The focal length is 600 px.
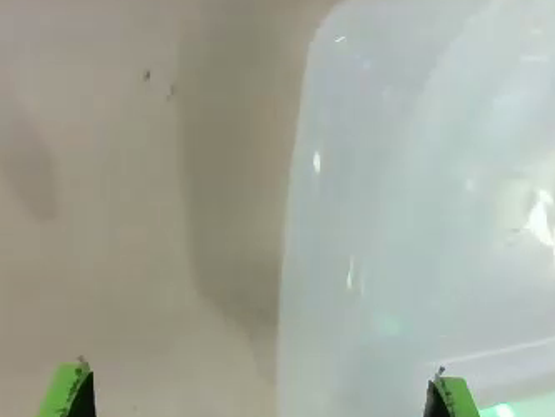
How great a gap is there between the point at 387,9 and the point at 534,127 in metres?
0.075

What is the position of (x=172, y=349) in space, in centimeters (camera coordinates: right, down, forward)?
(-3.7, 5.0, 20.8)

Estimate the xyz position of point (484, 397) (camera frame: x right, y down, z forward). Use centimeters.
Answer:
(10.0, 8.9, 26.8)

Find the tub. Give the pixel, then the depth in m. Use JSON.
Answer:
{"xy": [527, 212], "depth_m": 0.223}

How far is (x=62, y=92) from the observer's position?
15.9cm

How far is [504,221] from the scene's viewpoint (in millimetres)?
222

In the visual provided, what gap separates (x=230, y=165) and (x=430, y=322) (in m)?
0.109

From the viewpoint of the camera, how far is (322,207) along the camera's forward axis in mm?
198

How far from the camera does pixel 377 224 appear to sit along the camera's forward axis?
20.7cm

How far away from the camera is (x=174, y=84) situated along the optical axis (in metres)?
0.167

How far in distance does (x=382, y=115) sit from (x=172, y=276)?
85 mm

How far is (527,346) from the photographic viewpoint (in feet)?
0.854

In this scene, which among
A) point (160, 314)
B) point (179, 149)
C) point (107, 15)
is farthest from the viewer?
point (160, 314)

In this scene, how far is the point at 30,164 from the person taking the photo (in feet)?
0.543

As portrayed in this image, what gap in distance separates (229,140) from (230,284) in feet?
0.168

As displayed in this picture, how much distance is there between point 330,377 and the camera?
234 millimetres

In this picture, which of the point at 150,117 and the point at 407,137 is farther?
the point at 407,137

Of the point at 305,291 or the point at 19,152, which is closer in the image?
the point at 19,152
